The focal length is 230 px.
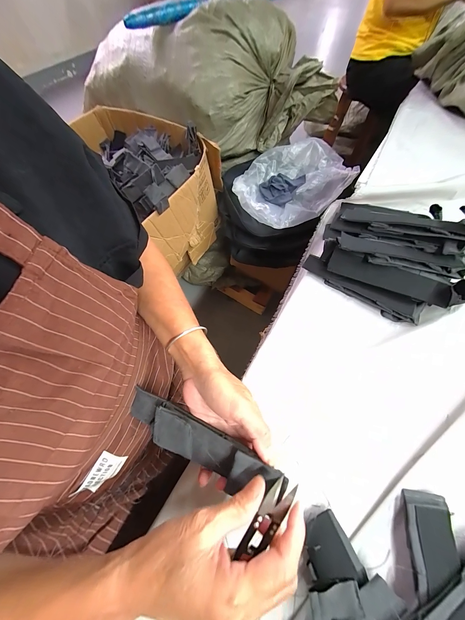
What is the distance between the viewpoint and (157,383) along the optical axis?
1.032 ft

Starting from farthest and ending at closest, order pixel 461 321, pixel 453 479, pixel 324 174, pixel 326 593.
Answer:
1. pixel 324 174
2. pixel 461 321
3. pixel 453 479
4. pixel 326 593

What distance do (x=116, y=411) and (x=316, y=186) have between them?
0.91m

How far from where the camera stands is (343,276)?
1.269ft

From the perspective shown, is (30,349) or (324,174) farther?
(324,174)

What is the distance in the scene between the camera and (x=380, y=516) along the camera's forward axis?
0.839 ft

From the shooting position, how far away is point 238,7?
75.0cm

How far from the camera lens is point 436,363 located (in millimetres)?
332

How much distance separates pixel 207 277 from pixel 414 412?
1011 millimetres

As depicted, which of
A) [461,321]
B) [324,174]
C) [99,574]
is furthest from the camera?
[324,174]

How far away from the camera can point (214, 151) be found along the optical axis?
32.25 inches

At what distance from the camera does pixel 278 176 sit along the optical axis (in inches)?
35.20

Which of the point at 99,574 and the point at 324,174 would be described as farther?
the point at 324,174

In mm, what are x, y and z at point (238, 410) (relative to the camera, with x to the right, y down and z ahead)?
(5, 95, 217)

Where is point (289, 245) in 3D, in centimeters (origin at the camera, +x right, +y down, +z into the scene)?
(21.4, -24.1, 86.6)

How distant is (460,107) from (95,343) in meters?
1.08

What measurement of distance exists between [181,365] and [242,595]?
18.0cm

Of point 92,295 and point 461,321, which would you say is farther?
point 461,321

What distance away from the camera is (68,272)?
171 mm

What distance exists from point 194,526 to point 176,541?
15mm

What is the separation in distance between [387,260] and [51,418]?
0.45m

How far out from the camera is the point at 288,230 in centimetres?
83.2

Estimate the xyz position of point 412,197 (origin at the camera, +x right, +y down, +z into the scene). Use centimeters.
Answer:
(37.8, -23.6, 48.5)
